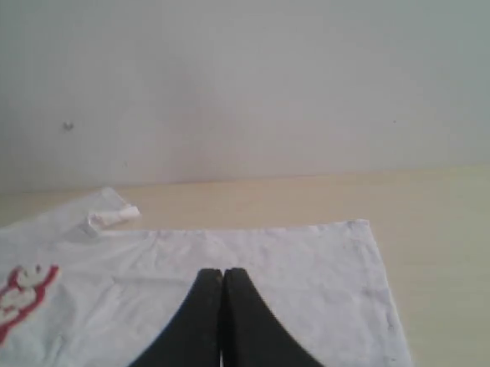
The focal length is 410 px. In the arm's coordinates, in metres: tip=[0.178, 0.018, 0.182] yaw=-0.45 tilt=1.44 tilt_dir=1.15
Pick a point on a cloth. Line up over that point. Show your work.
Cloth: at (106, 288)
Where the gripper would land: below the picture
Offset right in the picture ~ -0.186 m
Offset up in the picture ~ 0.293 m
Picture right, in the arm's axes = (cos(yaw), sin(yaw)) = (cos(-0.45), sin(-0.45)) = (0.900, -0.435)
Picture up, in the arm's axes = (-sin(yaw), cos(yaw)) = (0.435, 0.900)
Move = offset right * picture right + offset up * picture up = -0.186 * (0.900, -0.435) + 0.293 * (0.435, 0.900) = (-0.040, 0.345) m
New position = tip + move = (0.178, 0.018) + (-0.040, 0.345) = (0.138, 0.363) m
Distance to move = sqrt((-0.040)**2 + 0.345**2) = 0.347 m
Lined up already (within 0.02 m)? 0.347 >= 0.02, so no
